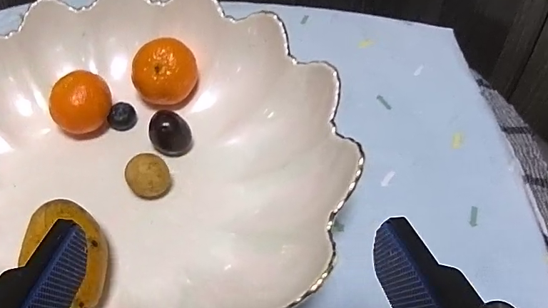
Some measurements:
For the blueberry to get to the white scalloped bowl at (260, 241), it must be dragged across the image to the right.
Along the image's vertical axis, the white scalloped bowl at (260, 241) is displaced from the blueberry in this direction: down.
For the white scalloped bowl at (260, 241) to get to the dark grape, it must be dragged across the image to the left.
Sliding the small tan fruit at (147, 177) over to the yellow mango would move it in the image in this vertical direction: down.
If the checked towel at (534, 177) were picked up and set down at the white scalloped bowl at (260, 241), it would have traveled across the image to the left.
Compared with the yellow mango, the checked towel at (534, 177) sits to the right in the photo.
